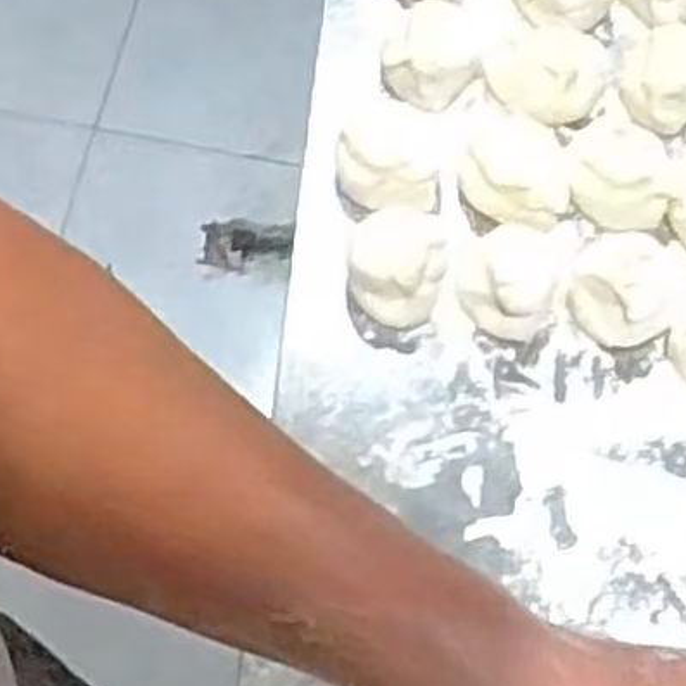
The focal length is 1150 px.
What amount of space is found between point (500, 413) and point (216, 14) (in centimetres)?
103.1

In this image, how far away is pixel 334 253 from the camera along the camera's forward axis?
540mm

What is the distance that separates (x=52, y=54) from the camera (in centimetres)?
139.0

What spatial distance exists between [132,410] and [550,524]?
0.815 feet

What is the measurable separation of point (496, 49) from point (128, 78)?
0.907 m

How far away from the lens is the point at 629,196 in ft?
1.713

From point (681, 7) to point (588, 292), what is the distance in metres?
0.160

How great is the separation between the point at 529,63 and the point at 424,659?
1.112ft

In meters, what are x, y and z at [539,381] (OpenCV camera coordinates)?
(0.088, 0.017, 0.513)

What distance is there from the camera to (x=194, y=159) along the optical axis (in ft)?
4.428

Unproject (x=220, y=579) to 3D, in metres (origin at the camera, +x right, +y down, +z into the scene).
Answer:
(-0.032, 0.062, 0.303)

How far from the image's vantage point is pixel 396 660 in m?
0.302

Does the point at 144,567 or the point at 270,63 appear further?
the point at 270,63

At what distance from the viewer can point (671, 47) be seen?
54.7 centimetres

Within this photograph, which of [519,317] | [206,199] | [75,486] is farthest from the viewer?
[206,199]

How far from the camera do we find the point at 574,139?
547 millimetres

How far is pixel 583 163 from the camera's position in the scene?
0.546 m

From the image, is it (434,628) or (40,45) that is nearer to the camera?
(434,628)

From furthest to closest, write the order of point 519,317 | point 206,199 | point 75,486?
point 206,199, point 519,317, point 75,486

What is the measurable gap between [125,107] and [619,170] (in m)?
0.948

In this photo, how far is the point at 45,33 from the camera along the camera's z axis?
1.407 m

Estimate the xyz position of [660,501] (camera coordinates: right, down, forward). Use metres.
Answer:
(0.138, 0.069, 0.492)
